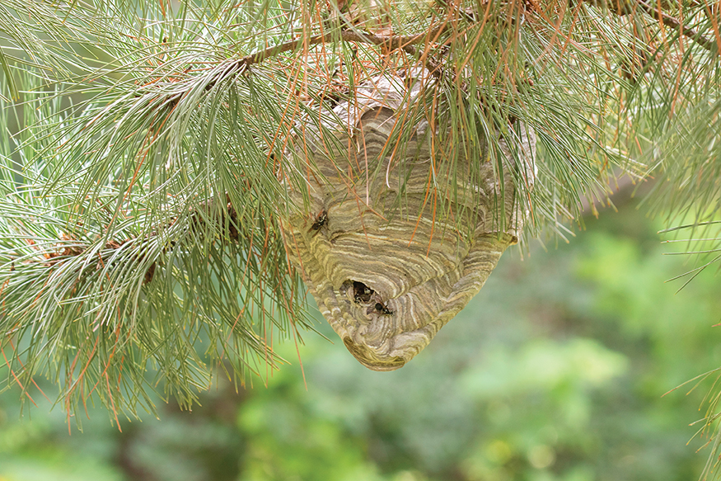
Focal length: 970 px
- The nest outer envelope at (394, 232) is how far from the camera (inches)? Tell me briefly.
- Roughly 32.8 inches from the viewpoint.
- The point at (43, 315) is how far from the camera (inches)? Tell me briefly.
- Roughly 35.7 inches from the viewpoint.
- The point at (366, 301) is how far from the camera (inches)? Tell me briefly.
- Roughly 33.0 inches from the viewpoint.
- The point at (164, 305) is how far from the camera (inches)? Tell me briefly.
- Roughly 35.6 inches from the viewpoint.
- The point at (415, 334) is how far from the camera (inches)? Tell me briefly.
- Roughly 32.6 inches from the viewpoint.
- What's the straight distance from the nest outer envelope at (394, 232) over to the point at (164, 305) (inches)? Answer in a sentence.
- It's about 9.2 inches.
